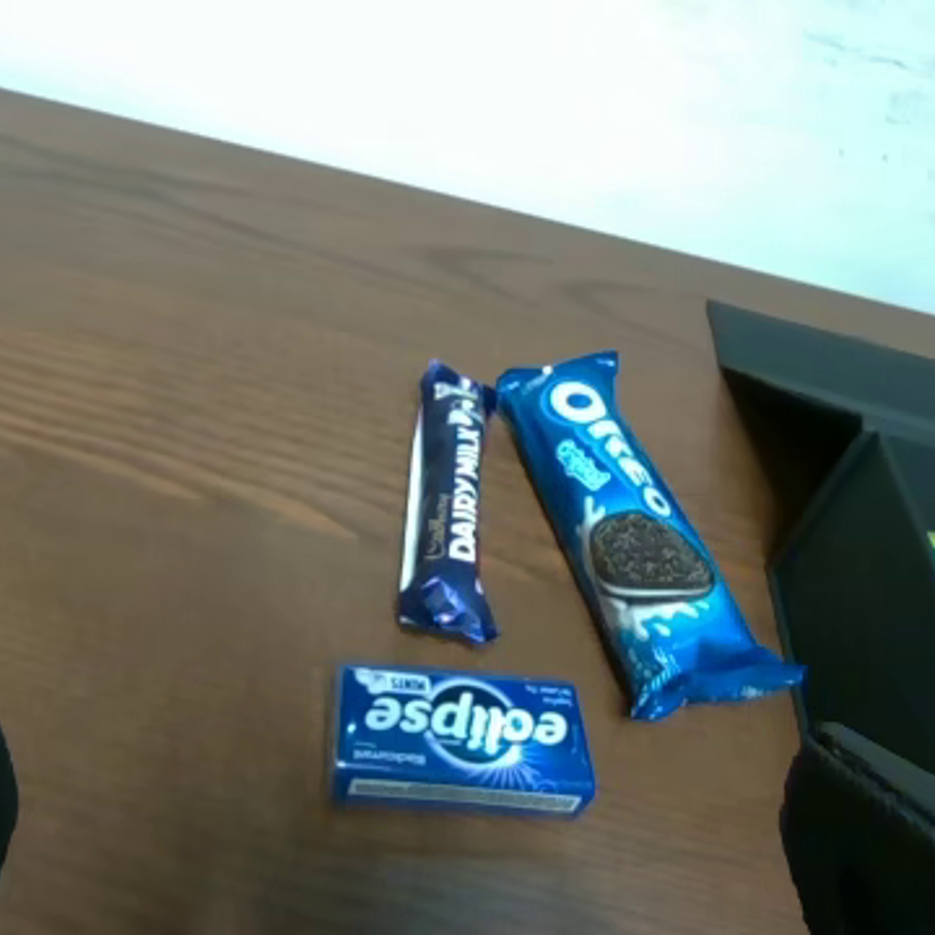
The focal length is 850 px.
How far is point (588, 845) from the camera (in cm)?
25.3
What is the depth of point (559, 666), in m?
0.301
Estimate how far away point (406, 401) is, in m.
0.403
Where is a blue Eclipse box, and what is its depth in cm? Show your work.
Position in the image: (466, 741)
Opposite edges: (336, 732), (585, 748)
Size in the image = sqrt((585 - 336)**2 + (748 - 732)**2) = 250 px
Actual size ~ 7.5 cm
Distance from the camera = focal length * actual size / size in the image = 850 * 7.5 / 250 = 25.5 cm
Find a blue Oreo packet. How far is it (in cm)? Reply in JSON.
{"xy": [689, 660], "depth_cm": 27.0}
